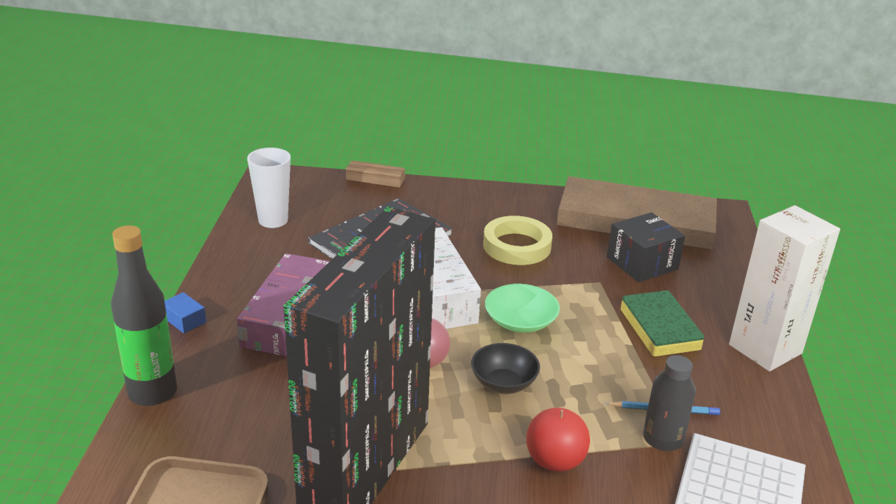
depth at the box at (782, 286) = 1.2 m.
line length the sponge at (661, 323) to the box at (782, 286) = 0.2 m.
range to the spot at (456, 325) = 1.3 m.
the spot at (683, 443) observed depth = 1.2 m.
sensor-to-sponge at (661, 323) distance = 1.3 m.
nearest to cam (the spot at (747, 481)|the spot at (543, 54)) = The spot at (747, 481).
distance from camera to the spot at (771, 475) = 1.1 m.
